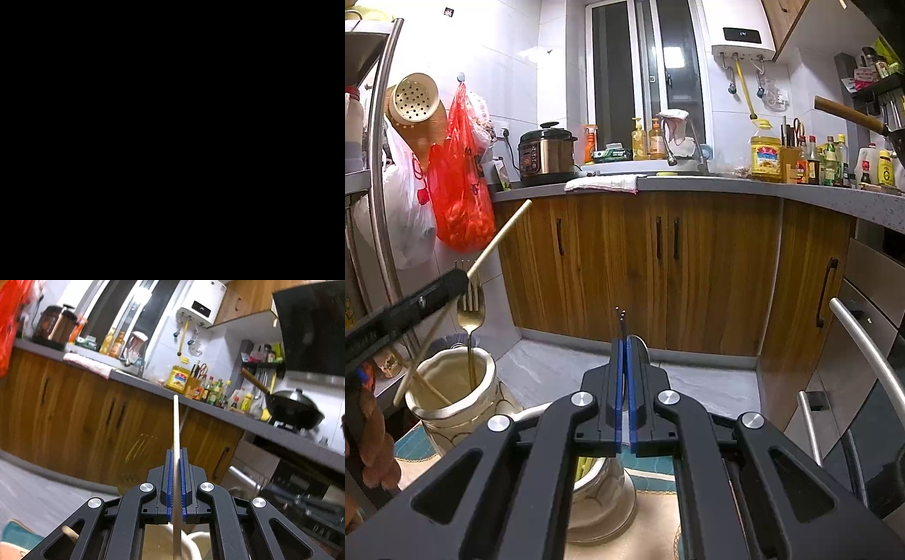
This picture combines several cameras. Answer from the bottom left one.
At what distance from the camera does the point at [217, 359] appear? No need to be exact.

136 cm

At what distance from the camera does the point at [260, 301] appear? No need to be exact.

86 cm

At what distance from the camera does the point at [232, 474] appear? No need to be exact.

54 cm

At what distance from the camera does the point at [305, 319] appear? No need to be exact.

63 cm

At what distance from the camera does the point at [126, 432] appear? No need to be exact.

94 cm

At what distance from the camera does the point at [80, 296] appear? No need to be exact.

92 cm

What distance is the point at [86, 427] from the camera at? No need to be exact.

84 cm

